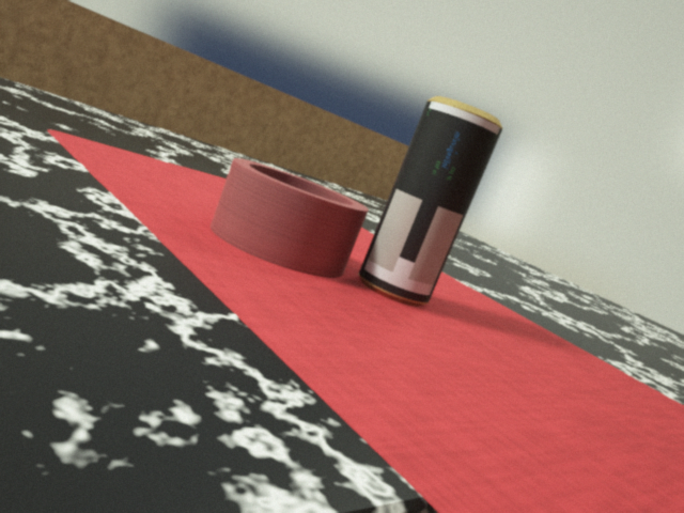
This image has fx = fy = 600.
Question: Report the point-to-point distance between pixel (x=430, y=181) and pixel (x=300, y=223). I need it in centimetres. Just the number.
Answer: 9

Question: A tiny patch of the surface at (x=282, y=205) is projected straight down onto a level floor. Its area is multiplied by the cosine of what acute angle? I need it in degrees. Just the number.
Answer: 90

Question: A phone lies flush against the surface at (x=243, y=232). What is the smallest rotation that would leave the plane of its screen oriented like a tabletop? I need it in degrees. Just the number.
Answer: 90

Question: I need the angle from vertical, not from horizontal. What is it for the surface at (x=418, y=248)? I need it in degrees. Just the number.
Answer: 0

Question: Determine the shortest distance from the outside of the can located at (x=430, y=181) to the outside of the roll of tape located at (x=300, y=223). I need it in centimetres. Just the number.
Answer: 1

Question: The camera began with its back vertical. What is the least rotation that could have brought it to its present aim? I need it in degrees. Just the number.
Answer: 10

